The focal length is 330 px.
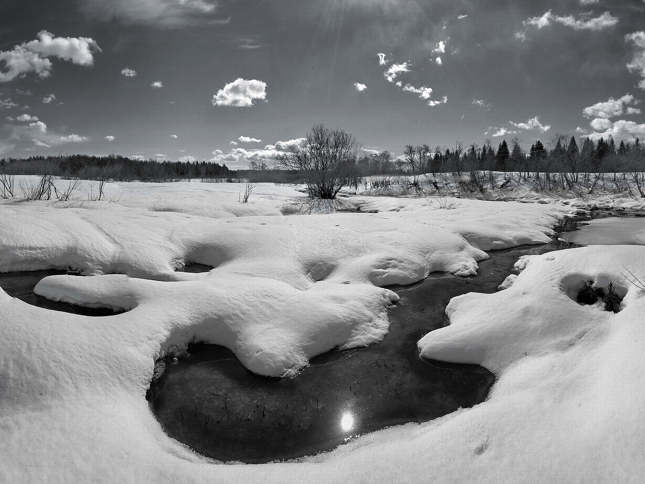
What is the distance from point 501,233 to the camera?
759 cm

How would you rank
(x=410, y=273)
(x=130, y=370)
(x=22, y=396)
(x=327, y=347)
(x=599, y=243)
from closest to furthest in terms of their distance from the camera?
1. (x=22, y=396)
2. (x=130, y=370)
3. (x=327, y=347)
4. (x=410, y=273)
5. (x=599, y=243)

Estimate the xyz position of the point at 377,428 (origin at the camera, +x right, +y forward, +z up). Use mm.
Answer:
(370, 2268, -1274)

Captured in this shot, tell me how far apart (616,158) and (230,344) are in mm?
27830

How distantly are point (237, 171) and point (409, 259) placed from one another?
184ft

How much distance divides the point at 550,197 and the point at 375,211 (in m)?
12.5

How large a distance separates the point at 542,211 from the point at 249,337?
485 inches

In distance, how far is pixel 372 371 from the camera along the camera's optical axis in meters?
2.94

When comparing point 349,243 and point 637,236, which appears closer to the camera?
point 349,243

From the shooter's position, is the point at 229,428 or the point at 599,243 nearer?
the point at 229,428

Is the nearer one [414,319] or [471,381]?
[471,381]

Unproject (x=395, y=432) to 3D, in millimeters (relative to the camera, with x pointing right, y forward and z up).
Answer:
(486, 2214, -1267)

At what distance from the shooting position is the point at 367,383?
2.77 metres

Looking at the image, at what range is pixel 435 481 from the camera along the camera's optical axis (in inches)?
65.5

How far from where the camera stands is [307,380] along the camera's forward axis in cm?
279

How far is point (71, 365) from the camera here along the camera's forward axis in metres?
2.22

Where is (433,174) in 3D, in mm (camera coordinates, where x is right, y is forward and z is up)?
(8393, 25315, 5112)

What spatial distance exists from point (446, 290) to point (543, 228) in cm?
593

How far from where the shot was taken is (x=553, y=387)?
2186mm

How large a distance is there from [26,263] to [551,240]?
32.5ft

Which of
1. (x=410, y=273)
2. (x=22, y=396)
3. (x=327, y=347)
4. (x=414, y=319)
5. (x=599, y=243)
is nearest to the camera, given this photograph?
(x=22, y=396)

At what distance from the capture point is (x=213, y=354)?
3072 mm

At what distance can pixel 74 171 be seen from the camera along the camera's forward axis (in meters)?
25.4
